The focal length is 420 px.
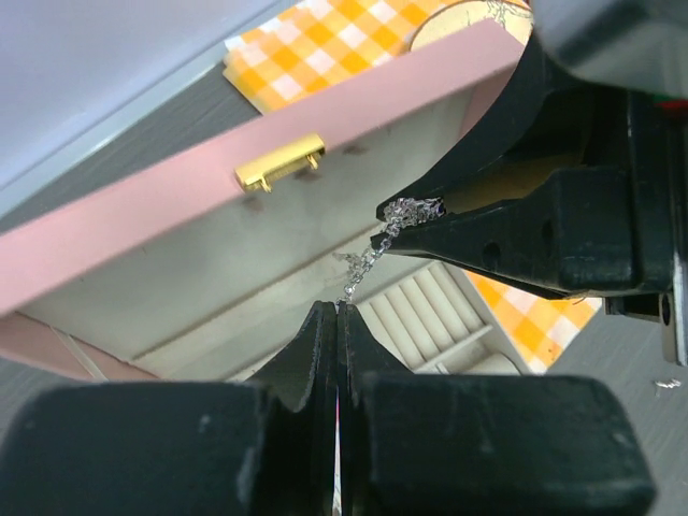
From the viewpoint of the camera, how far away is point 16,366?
1.125 ft

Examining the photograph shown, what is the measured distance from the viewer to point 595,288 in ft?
0.249

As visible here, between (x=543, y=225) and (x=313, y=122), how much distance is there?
0.314 ft

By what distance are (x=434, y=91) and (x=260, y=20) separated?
39.3 centimetres

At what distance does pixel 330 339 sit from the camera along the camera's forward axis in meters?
0.105

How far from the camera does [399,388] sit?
0.034 m

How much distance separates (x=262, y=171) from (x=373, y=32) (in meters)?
0.395

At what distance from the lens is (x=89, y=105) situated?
16.09 inches

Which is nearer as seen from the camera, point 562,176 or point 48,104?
point 562,176

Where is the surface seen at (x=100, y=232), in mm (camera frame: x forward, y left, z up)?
(137, 80, 9)

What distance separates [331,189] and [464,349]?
0.573 ft

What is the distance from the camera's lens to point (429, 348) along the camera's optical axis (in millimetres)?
310

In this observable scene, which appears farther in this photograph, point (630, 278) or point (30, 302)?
point (30, 302)

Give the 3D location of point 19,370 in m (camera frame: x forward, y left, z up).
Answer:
(0.342, 0.266, -0.090)

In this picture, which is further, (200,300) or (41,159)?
(41,159)

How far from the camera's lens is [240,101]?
42.9 centimetres

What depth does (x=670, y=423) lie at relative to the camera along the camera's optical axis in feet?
1.245
